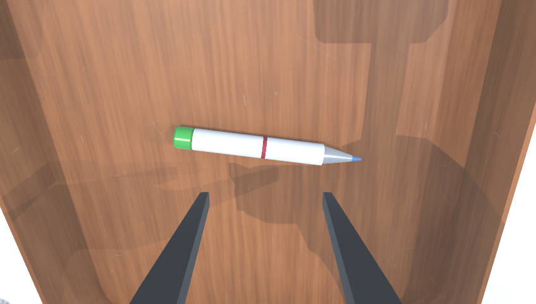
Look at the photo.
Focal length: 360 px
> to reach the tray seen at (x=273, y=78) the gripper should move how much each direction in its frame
Right: 0.3 centimetres / up: 4.2 centimetres / forward: 3.2 centimetres.
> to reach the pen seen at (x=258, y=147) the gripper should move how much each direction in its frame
Left: 0.4 centimetres / up: 1.3 centimetres / forward: 2.3 centimetres.
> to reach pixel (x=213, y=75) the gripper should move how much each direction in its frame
Left: 2.3 centimetres / up: 4.3 centimetres / forward: 3.2 centimetres.
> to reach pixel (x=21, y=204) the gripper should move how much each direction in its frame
Left: 10.9 centimetres / down: 0.9 centimetres / forward: 0.8 centimetres.
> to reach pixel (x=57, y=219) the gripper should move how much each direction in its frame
Left: 10.8 centimetres / down: 3.0 centimetres / forward: 2.7 centimetres.
